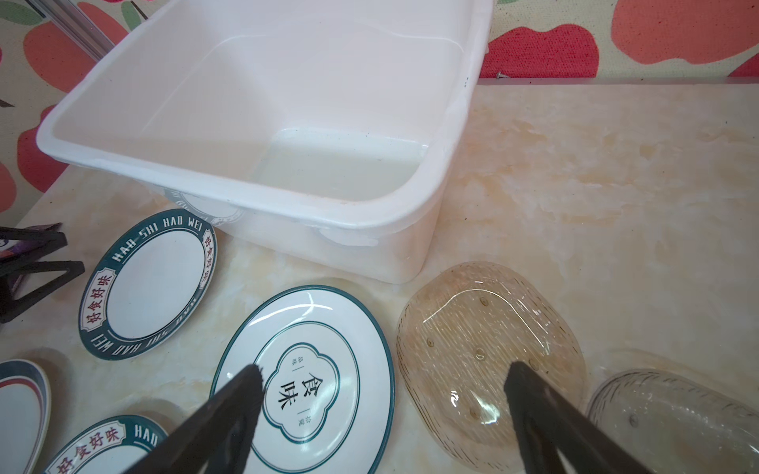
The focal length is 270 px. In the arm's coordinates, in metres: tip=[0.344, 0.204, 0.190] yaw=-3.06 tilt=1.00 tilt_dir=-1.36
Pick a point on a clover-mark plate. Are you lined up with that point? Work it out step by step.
Clover-mark plate: pixel (303, 369)
Going straight down, the gripper lands at: (416, 383)
Gap right in the picture ≈ -0.112 m
Gap up in the picture ≈ 0.012 m
Picture right, in the arm's axes = (cos(yaw), sin(yaw)) = (cos(-3.06), sin(-3.06)) = (-0.997, -0.082)
Picture up, in the arm's axes = (-sin(yaw), cos(yaw)) = (0.082, -0.997)
Move = gap right * picture right + gap up * picture up = -0.112 * (-0.997, -0.082) + 0.012 * (0.082, -0.997) = (0.113, -0.003) m
Goal = tip + move = (0.344, 0.204) + (0.113, -0.003) = (0.457, 0.201) m
Distance to move = sqrt(0.113^2 + (-0.003)^2) = 0.113 m
Lined up (within 0.02 m)? 0.113 >= 0.02, so no
